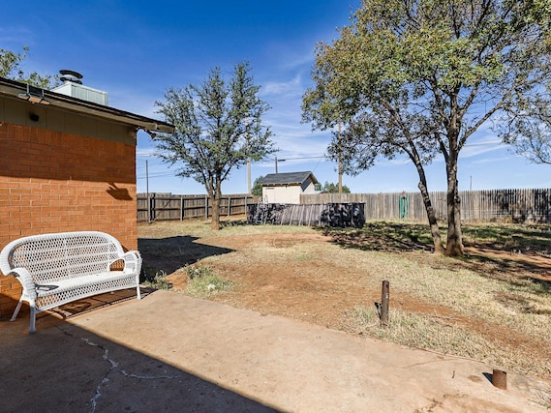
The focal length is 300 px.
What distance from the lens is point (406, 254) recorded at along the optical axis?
28.7 feet

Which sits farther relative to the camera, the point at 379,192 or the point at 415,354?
the point at 379,192

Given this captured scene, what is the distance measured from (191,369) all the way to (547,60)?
9235mm

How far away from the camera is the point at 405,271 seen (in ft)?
22.1

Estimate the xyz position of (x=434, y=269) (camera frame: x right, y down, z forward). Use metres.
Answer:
(3.57, 1.42, 6.97)

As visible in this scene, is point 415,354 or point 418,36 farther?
point 418,36

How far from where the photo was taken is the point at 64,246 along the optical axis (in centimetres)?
399

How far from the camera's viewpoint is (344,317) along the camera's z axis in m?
3.91

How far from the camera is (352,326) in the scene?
361 cm

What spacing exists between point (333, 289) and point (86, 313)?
3745 mm

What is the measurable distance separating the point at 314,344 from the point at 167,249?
7.51 metres

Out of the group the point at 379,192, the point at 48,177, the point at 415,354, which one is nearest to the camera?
the point at 415,354

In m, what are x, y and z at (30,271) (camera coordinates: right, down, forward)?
(-2.99, 0.79, 3.58)

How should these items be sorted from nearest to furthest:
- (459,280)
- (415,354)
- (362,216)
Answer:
(415,354) → (459,280) → (362,216)

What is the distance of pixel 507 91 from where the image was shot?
23.8 feet

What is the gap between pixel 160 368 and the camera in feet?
8.26

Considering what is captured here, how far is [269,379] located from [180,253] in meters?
6.80

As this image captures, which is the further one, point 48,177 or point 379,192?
point 379,192

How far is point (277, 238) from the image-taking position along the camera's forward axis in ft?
39.8

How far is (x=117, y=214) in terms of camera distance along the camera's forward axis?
498cm

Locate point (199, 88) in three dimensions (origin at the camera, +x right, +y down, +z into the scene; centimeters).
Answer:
(-369, -576, 1462)

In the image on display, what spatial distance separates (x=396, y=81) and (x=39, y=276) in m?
7.07

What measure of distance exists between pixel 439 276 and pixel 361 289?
2127 millimetres
